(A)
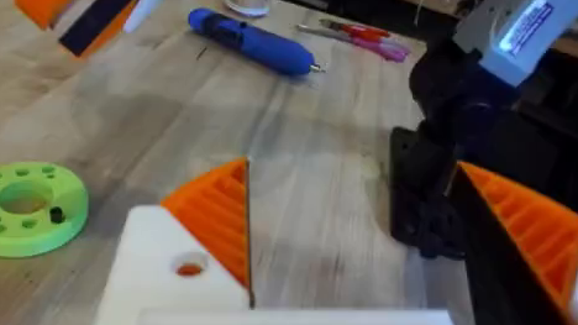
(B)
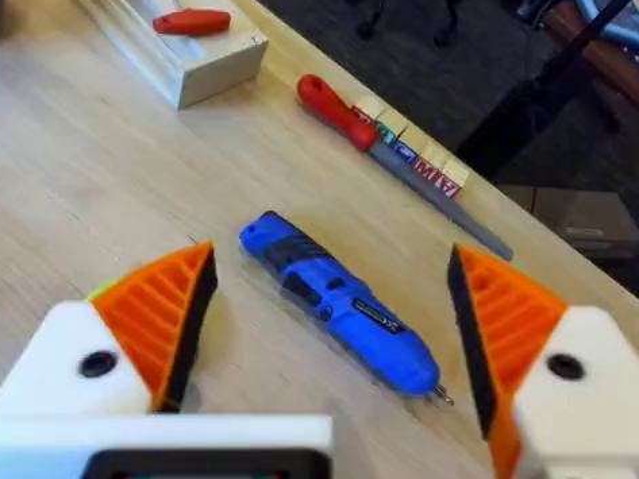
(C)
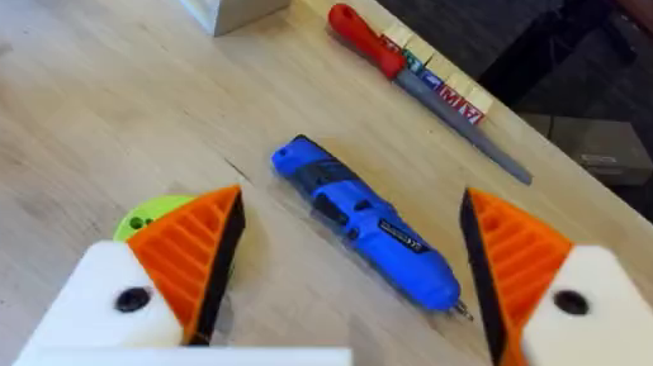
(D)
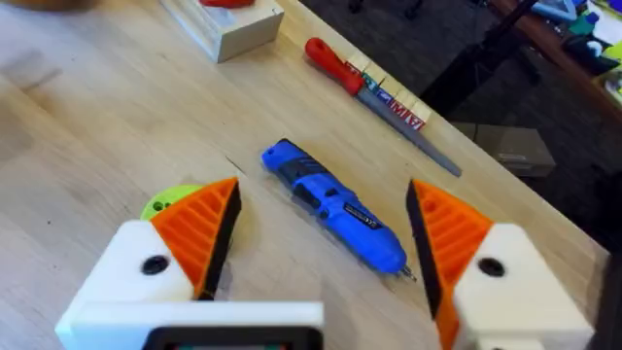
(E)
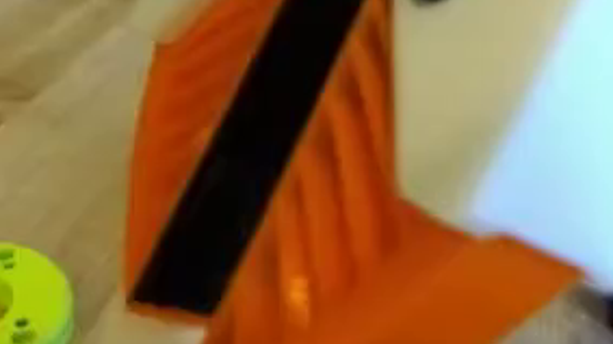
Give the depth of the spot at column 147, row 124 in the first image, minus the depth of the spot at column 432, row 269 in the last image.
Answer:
36.4 cm
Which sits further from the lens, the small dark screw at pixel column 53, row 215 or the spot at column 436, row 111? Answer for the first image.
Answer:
the spot at column 436, row 111
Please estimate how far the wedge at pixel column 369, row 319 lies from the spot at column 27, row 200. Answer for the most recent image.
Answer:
about 37.7 cm
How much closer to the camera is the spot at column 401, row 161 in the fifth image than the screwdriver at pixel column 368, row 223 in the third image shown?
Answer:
29.2 cm
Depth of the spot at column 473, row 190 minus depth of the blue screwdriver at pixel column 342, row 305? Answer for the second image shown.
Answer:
about 18.8 cm
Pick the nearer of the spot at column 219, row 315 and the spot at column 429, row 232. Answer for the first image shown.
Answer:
the spot at column 219, row 315
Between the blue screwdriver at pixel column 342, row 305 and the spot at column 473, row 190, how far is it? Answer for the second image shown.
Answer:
about 27.5 cm
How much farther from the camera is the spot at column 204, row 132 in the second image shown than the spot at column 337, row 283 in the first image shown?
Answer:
12.1 cm
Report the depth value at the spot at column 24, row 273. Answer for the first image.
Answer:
about 29.7 cm
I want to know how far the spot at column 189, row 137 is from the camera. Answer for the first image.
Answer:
about 46.8 cm
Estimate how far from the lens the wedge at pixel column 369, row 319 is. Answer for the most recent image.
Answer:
about 11.1 cm
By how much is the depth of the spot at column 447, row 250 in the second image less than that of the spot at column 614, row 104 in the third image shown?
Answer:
181.1 cm
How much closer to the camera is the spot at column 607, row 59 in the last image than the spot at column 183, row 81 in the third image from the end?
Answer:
34.7 cm
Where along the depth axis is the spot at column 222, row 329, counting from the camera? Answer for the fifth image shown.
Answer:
about 13.0 cm
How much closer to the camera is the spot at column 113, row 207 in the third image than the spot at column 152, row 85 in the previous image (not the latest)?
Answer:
5.7 cm
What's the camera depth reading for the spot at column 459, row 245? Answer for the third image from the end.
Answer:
about 46.9 cm
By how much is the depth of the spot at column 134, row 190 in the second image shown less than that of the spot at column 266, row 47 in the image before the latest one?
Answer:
9.9 cm
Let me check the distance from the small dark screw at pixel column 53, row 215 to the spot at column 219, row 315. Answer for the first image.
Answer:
about 27.5 cm
